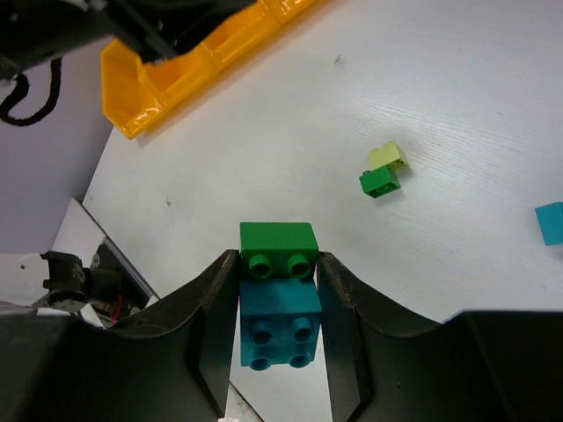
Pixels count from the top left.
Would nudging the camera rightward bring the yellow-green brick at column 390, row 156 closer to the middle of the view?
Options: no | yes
yes
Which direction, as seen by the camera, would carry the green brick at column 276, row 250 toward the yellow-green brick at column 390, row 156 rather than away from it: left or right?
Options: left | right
right
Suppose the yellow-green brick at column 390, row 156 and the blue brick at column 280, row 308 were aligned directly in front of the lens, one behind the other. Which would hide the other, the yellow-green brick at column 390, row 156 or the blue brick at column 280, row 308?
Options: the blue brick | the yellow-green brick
the blue brick
